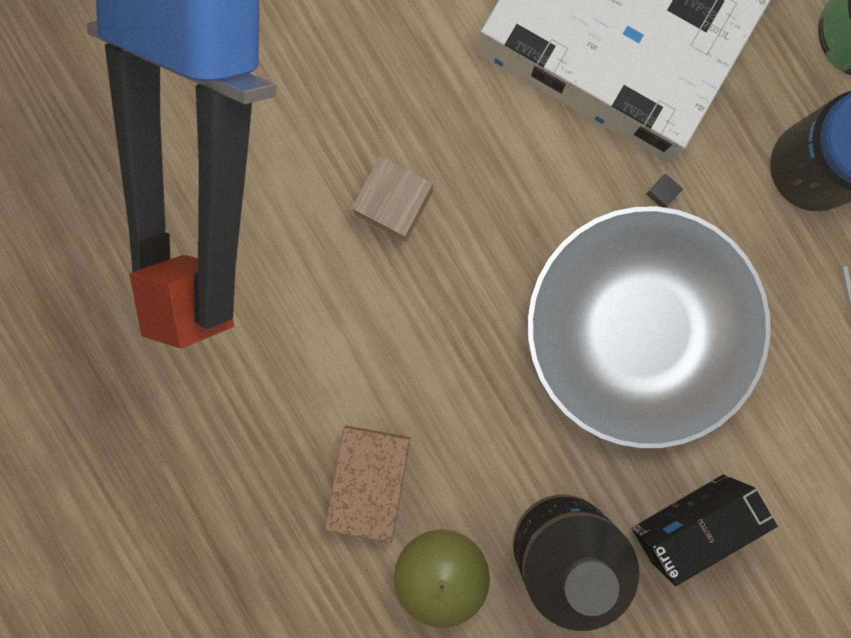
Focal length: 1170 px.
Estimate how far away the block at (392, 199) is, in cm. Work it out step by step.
True size ≈ 4.3 cm
Endpoints: (378, 227), (408, 170)
Size in the image = √((408 − 378)² + (227 − 170)²) = 64 px
Depth = focal length × true size ÷ size in the image = 1170 × 4.3 ÷ 64 = 78.6 cm
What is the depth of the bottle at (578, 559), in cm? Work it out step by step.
True size ≈ 6.7 cm
Endpoints: (523, 582), (628, 540)
Size in the image = √((628 − 523)² + (582 − 540)²) = 113 px
Depth = focal length × true size ÷ size in the image = 1170 × 6.7 ÷ 113 = 69.4 cm
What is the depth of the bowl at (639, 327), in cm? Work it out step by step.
True size ≈ 15.9 cm
Endpoints: (528, 327), (769, 327)
Size in the image = 769 − 528 = 241 px
Depth = focal length × true size ÷ size in the image = 1170 × 15.9 ÷ 241 = 77.2 cm
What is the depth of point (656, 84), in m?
0.754
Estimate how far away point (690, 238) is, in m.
0.789
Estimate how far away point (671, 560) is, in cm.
72.0
